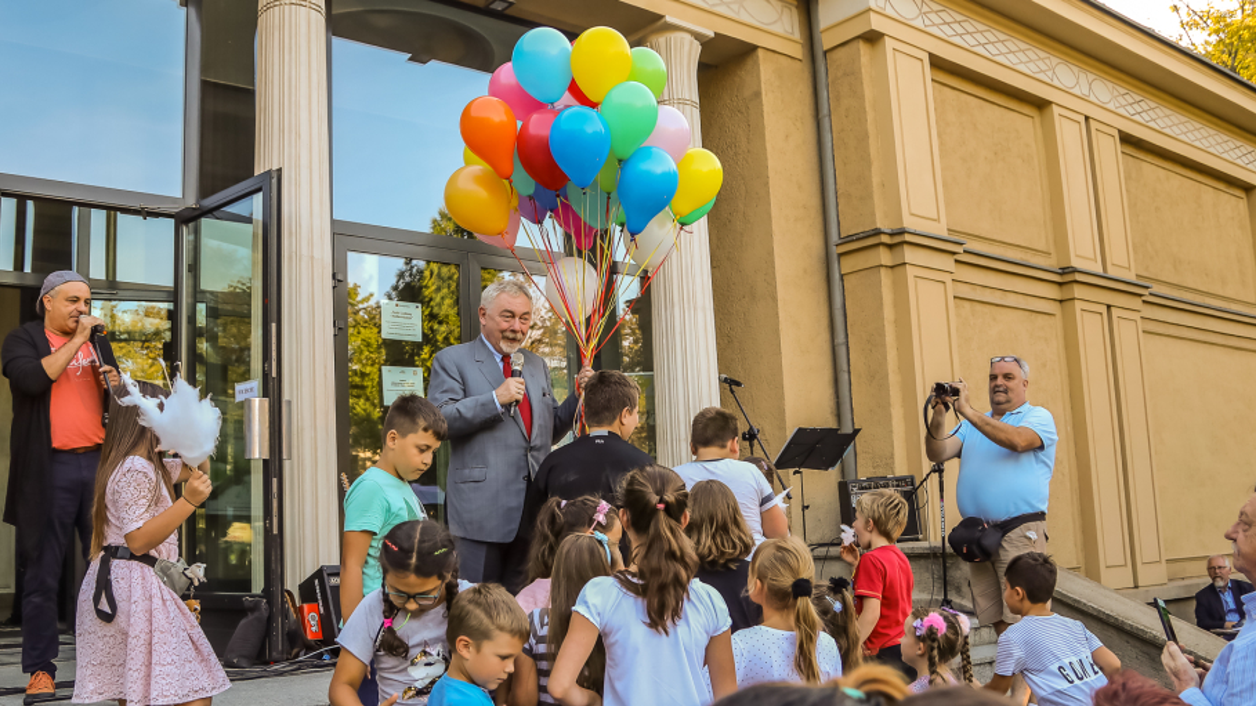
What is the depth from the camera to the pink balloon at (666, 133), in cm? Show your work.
Edge pixels: (658, 104), (676, 163)
Real size parallel to the image plane ≈ 35.6 cm
Size in pixels = √((676 - 658)² + (163 - 104)²) = 62 px
Focal length ≈ 980 px
Distance = focal length × real size / size in pixels = 980 × 35.6 / 62 = 562.7 cm
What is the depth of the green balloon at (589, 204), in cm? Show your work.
Edge pixels: (570, 180), (607, 225)
Real size parallel to the image plane ≈ 32.8 cm
Size in pixels = √((607 - 570)² + (225 - 180)²) = 58 px
Distance = focal length × real size / size in pixels = 980 × 32.8 / 58 = 554.2 cm
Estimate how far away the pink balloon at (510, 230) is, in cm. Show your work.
Edge pixels: (478, 239), (519, 213)
Real size parallel to the image plane ≈ 28.6 cm
Size in pixels = √((519 - 478)² + (239 - 213)²) = 49 px
Distance = focal length × real size / size in pixels = 980 × 28.6 / 49 = 572.0 cm
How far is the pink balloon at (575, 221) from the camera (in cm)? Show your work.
Edge pixels: (554, 210), (592, 245)
Real size parallel to the image plane ≈ 30.4 cm
Size in pixels = √((592 - 554)² + (245 - 210)²) = 52 px
Distance = focal length × real size / size in pixels = 980 × 30.4 / 52 = 572.9 cm
